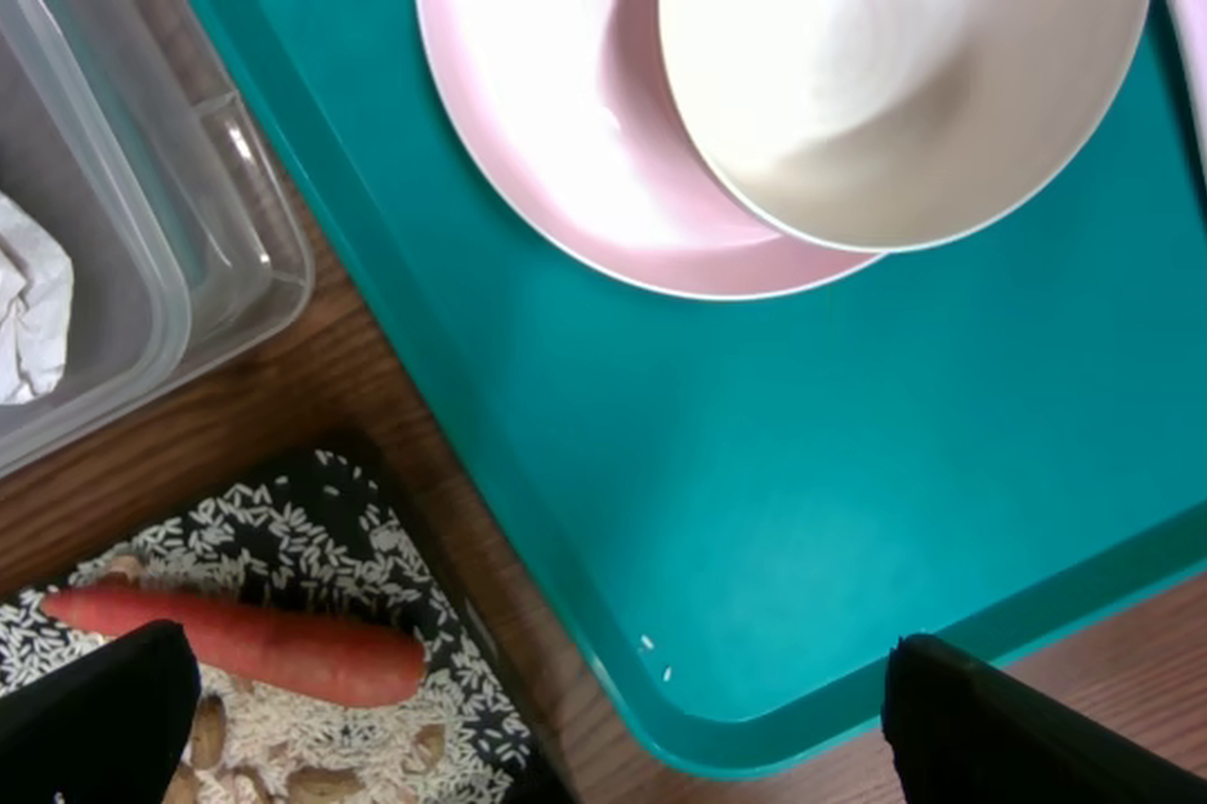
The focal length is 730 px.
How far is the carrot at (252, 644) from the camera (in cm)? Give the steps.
Physical size ~ 13.1 cm
Edges: (42, 605), (422, 677)
Size in the image = sqrt((422 - 42)**2 + (677 - 605)**2) = 387 px
Depth = focal length * physical size / size in the image = 730 * 13.1 / 387 = 24.7 cm
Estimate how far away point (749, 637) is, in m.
0.28
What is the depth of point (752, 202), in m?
0.21
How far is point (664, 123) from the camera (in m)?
0.23
